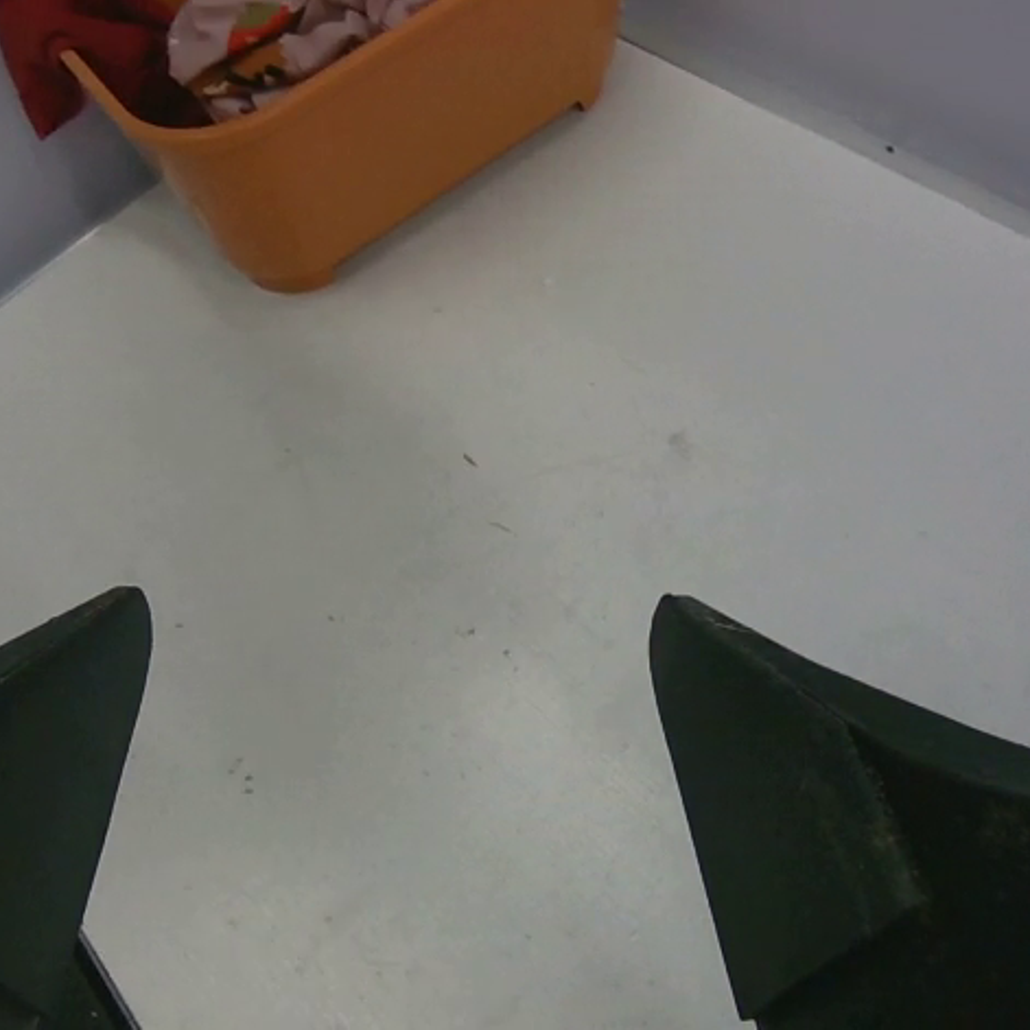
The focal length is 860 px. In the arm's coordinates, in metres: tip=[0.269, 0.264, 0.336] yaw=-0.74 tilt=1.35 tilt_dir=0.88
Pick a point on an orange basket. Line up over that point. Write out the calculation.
Orange basket: pixel (296, 182)
Spot straight below the gripper: (539, 836)
Offset right in the image ≈ -0.119 m
Offset up in the image ≈ 0.371 m
Image right, in the arm's axes = (cos(yaw), sin(yaw)) = (cos(-0.74), sin(-0.74)) = (0.738, -0.674)
Image up, in the arm's axes = (-sin(yaw), cos(yaw)) = (0.674, 0.738)
Move = offset right · image right + offset up · image up = -0.119 · (0.738, -0.674) + 0.371 · (0.674, 0.738) = (0.162, 0.354) m
Goal = tip + move = (0.269, 0.264) + (0.162, 0.354) = (0.431, 0.618) m
Length of the move = √(0.162² + 0.354²) = 0.389 m
Lined up to begin with (within 0.02 m)? 0.389 ≥ 0.02, so no
